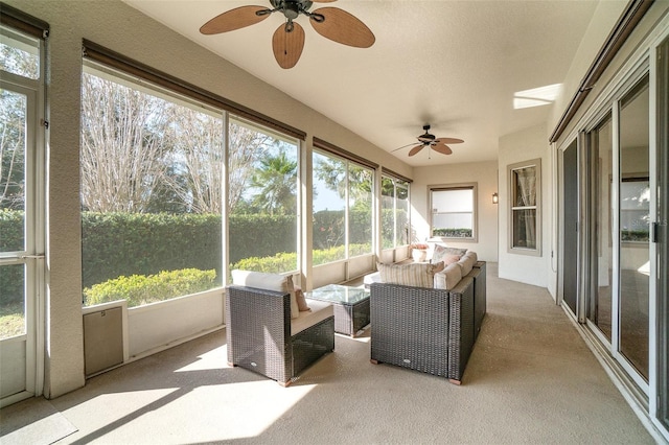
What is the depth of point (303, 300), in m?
2.719
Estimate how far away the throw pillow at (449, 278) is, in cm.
241.8
